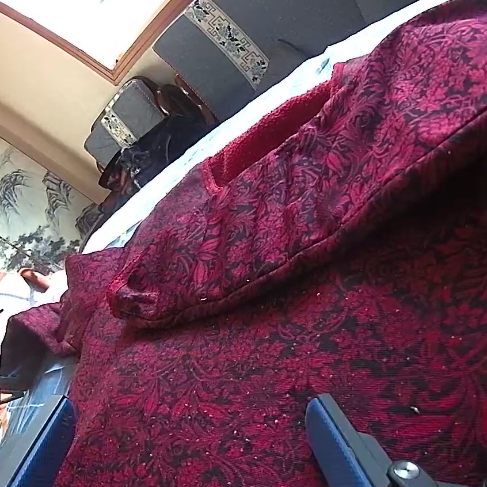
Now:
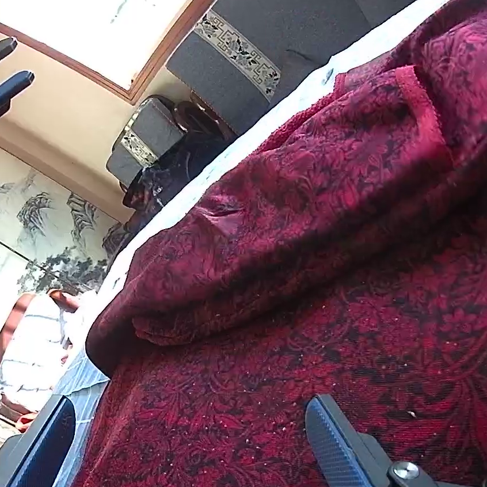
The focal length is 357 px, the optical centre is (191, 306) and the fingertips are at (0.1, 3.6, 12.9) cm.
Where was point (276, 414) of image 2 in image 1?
[266, 405]
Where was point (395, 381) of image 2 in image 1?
[396, 374]
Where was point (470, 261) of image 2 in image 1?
[476, 253]
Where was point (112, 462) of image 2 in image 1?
[86, 450]
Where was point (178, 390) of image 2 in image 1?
[157, 375]
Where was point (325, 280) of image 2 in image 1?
[319, 265]
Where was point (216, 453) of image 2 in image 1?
[201, 444]
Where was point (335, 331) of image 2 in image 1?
[331, 320]
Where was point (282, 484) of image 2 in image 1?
[275, 479]
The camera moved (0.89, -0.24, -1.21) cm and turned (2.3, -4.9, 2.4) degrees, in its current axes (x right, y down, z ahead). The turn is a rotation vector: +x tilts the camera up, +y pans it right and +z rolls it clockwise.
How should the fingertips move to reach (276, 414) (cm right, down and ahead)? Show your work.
In image 1: (266, 405)
Lens distortion: small
Corrected for the turn = (266, 405) rotated by (-2.3, 4.9, -2.4) degrees = (304, 419)
Disparity in x = 304 - 276 = 28 px
Pixels from centre = 304 - 191 = 113 px
Depth = (focal length * move right - pixels from centre * move ahead) / disparity = (357 * 0.89 - 113 * (-1.21)) / 28 = (317.73 - (-136.73)) / 28 = 454.46 / 28 = 16.2 cm
Right of the camera ≈ 4.0 cm
Down from the camera ≈ 5.2 cm
From the fingertips = (right, down, depth) - fingertips = (4.0, 5.2, 16.2) - (0.1, 3.6, 12.9) = (3.9, 1.6, 3.3) cm
Between the fingers? no
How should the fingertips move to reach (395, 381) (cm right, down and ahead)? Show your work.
In image 1: (396, 374)
Lens distortion: large, but it has little effect on this depth
Corrected for the turn = (396, 374) rotated by (-2.3, 4.9, -2.4) degrees = (444, 383)
Disparity in x = 444 - 395 = 49 px
Pixels from centre = 444 - 191 = 253 px
Depth = (focal length * move right - pixels from centre * move ahead) / disparity = (357 * 0.89 - 253 * (-1.21)) / 49 = (317.73 - (-306.13)) / 49 = 623.86 / 49 = 12.7 cm
Right of the camera ≈ 8.4 cm
Down from the camera ≈ 3.1 cm
From the fingertips = (right, down, depth) - fingertips = (8.4, 3.1, 12.7) - (0.1, 3.6, 12.9) = (8.3, -0.5, -0.2) cm
Between the fingers? no
